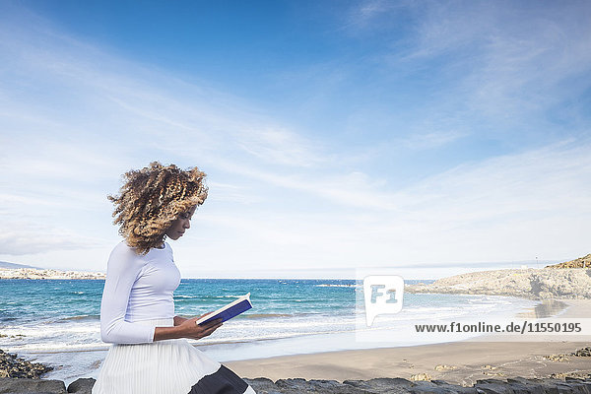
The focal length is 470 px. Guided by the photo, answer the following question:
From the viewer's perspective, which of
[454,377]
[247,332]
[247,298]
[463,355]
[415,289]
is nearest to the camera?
[247,298]

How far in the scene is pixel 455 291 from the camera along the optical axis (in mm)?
38562

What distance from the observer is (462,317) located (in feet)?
60.6

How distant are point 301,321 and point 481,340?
8303 millimetres

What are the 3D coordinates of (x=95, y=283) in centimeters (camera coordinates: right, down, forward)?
(-2685, 1155, 6262)

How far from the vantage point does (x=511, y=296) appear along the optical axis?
1171 inches

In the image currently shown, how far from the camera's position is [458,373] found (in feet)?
25.9

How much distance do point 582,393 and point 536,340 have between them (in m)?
8.47

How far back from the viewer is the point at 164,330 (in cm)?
160

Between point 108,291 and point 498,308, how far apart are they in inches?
904

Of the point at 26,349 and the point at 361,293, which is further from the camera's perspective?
the point at 361,293

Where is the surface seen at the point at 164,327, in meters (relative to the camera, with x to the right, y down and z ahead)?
(-0.45, 0.45, 1.61)

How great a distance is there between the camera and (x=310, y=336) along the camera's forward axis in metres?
13.9

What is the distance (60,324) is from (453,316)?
15.2m

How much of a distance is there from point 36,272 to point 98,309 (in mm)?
63373

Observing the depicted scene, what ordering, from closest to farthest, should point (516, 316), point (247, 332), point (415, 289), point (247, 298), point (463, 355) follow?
point (247, 298), point (463, 355), point (247, 332), point (516, 316), point (415, 289)

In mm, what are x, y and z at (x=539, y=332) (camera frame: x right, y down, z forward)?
(6861, 3812, 13156)

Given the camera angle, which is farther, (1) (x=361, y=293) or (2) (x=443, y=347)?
(1) (x=361, y=293)

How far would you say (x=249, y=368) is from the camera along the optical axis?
8828 millimetres

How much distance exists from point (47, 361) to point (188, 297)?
81.7 feet

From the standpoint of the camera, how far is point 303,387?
448 cm

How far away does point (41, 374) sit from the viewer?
26.9ft

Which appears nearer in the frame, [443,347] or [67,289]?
[443,347]
